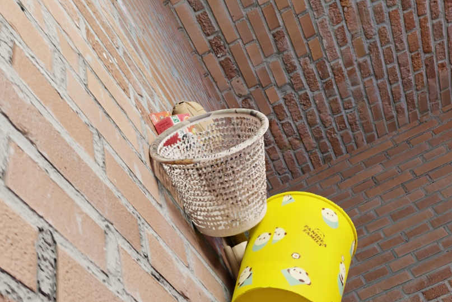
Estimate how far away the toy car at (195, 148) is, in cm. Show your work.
Edge pixels: (191, 132), (191, 164)
True size ≈ 6.7 cm
Size in pixels = 164 − 132 = 32 px
Focal length ≈ 510 px
Distance = focal length × true size ÷ size in pixels = 510 × 6.7 ÷ 32 = 106.8 cm
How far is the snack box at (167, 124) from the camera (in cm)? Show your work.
Edge pixels: (149, 115), (192, 115)
True size ≈ 9.6 cm
Size in pixels = 192 − 149 = 43 px
Distance = focal length × true size ÷ size in pixels = 510 × 9.6 ÷ 43 = 113.9 cm
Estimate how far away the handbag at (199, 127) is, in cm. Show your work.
Edge pixels: (175, 104), (219, 144)
True size ≈ 15.2 cm
Size in pixels = √((219 − 175)² + (144 − 104)²) = 59 px
Distance = focal length × true size ÷ size in pixels = 510 × 15.2 ÷ 59 = 131.4 cm
